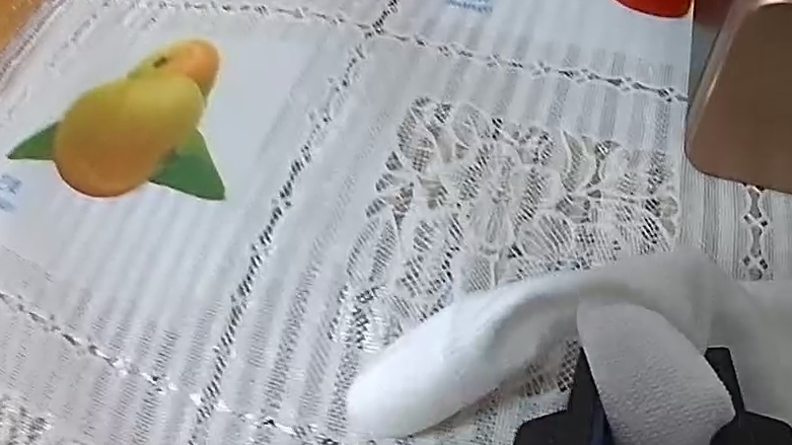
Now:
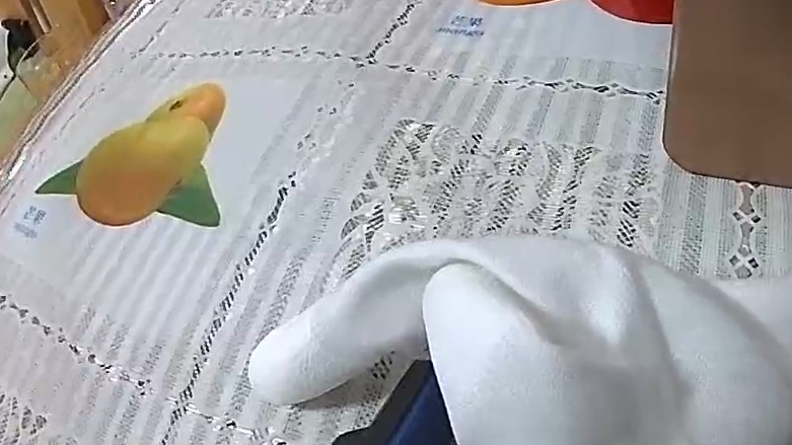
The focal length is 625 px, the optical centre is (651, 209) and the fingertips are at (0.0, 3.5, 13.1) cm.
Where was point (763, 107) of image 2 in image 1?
[785, 128]
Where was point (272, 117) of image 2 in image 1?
[276, 83]
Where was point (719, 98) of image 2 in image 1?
[748, 117]
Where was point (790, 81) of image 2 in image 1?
out of view
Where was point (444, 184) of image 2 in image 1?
[470, 170]
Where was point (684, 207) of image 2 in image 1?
[700, 207]
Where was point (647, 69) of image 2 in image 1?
[659, 65]
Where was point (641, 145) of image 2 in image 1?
[657, 143]
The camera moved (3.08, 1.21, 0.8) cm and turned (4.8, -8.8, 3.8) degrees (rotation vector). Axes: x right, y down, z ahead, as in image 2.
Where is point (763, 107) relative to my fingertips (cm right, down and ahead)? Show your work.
Same point in image 1: (785, 128)
Lens distortion: small
Without the rotation = (785, 128) rotated by (-4.8, 8.8, -3.8) degrees = (884, 166)
Disparity in x = 884 - 763 = 121 px
Pixels from centre = 884 - 651 = 233 px
Depth = (focal length * move right - pixels from centre * move ahead) / disparity = (625 * 3.08 - 233 * 0.8) / 121 = (1925 - 186.4) / 121 = 1738.6 / 121 = 14.4 cm
Right of the camera = (x - centre x) * depth / focal length = (763 - 651) * 14.4 / 625 = 2.6 cm
Down from the camera = (y - centre y) * depth / focal length = (107 - 209) * 14.4 / 625 = -2.4 cm
From the fingertips = (right, down, depth) - fingertips = (2.6, -2.4, 14.4) - (0.0, 3.5, 13.1) = (2.6, -5.9, 1.3) cm
Between the fingers? no
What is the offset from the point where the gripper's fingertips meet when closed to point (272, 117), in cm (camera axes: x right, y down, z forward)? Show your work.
Same point in image 1: (276, 83)
Lens distortion: large, but it mostly cancels out here
Without the rotation = (276, 83) rotated by (-4.8, 8.8, -3.8) degrees = (395, 164)
Disparity in x = 395 - 272 = 123 px
Pixels from centre = 395 - 651 = -256 px
Depth = (focal length * move right - pixels from centre * move ahead) / disparity = (625 * 3.08 - (-256) * 0.8) / 123 = (1925 - (-204.8)) / 123 = 2129.8 / 123 = 17.3 cm
Right of the camera ≈ -12.3 cm
Down from the camera ≈ -3.0 cm
From the fingertips = (right, down, depth) - fingertips = (-12.3, -3.0, 17.3) - (0.0, 3.5, 13.1) = (-12.3, -6.5, 4.2) cm
Between the fingers? no
